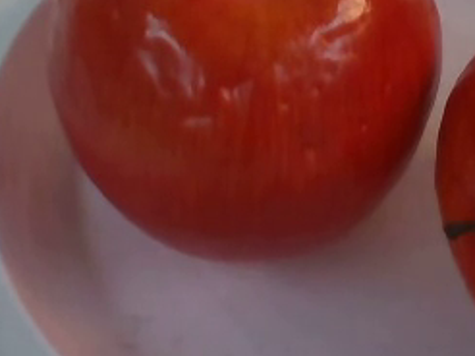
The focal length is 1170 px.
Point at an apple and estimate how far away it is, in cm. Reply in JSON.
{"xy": [244, 37], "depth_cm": 20.7}
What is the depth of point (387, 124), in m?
0.219
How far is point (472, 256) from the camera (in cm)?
20.8
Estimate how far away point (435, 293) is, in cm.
24.5
